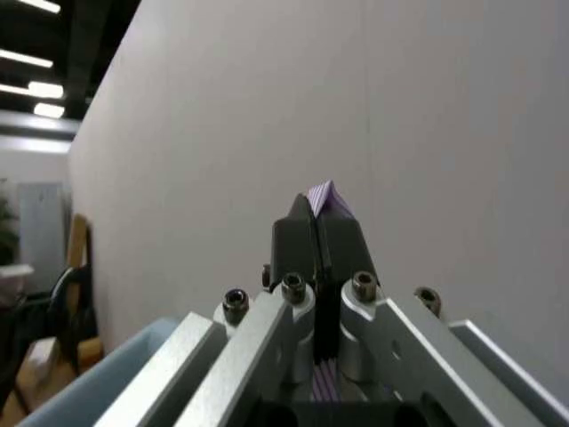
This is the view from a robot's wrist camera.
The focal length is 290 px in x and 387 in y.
When the spot at pixel x=535, y=78 and the spot at pixel x=188, y=44 are compared by camera distance, the farther is the spot at pixel x=188, y=44.
Depth-wise, of the spot at pixel x=504, y=218 and the spot at pixel x=439, y=149, the nearer is the spot at pixel x=504, y=218.
Between the spot at pixel x=186, y=26 and the spot at pixel x=438, y=56, the one more in the foreground is the spot at pixel x=438, y=56.
The camera sees the spot at pixel x=314, y=84 at a depth of 27.0 inches.
